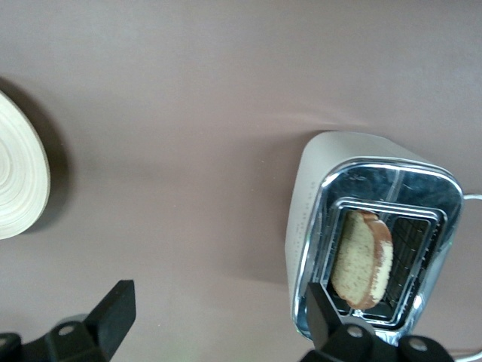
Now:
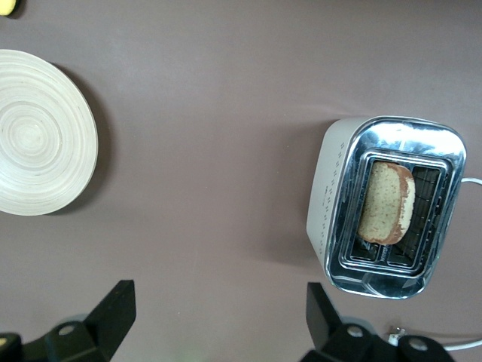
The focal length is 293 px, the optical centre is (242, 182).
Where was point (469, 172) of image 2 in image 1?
[475, 186]
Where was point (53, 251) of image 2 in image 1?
[25, 268]
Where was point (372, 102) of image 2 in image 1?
[362, 110]
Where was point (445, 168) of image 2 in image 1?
[435, 219]
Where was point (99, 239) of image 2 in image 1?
[69, 256]
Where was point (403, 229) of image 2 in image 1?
[375, 299]
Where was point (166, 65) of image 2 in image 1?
[115, 70]
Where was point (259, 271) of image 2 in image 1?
[237, 288]
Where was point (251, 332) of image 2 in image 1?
[232, 343]
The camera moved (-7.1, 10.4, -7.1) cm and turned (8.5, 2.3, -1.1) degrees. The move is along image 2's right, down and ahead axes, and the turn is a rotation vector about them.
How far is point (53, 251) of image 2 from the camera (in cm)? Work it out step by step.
Match in image 1: (25, 268)
Lens distortion: small
Corrected for the turn = (25, 268) rotated by (-8.5, -2.3, 1.1) degrees = (-9, 317)
Parallax in y = 317 - 251 = 66 px
Pixels from centre = 317 - 182 = 135 px
Depth = (focal length * move down - pixels from centre * move ahead) / parallax = (293 * 10.4 - 135 * (-7.1)) / 66 = (3047.2 - (-958.5)) / 66 = 4005.7 / 66 = 60.7 cm
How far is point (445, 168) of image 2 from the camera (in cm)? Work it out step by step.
Match in image 1: (435, 219)
Lens distortion: small
Corrected for the turn = (435, 219) rotated by (-8.5, -2.3, 1.1) degrees = (423, 266)
Parallax in y = 266 - 168 = 98 px
Pixels from centre = 266 - 182 = 84 px
Depth = (focal length * move down - pixels from centre * move ahead) / parallax = (293 * 10.4 - 84 * (-7.1)) / 98 = (3047.2 - (-596.4)) / 98 = 3643.6 / 98 = 37.2 cm
